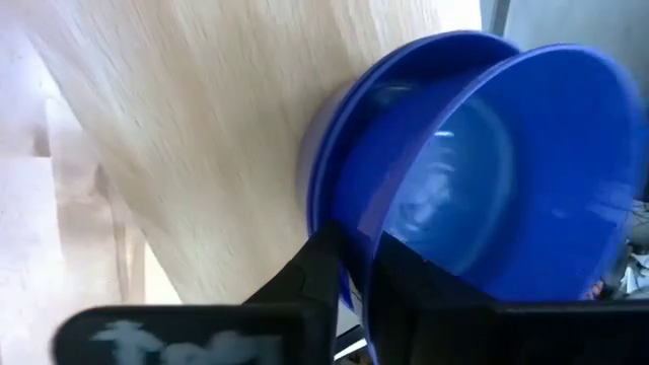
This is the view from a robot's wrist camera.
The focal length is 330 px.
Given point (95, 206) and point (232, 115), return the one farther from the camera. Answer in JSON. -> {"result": "point (95, 206)"}
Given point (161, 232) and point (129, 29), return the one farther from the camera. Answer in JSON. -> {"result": "point (161, 232)"}
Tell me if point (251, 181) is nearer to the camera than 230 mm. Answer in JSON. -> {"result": true}
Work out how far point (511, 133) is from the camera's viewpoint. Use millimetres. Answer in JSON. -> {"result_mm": 141}
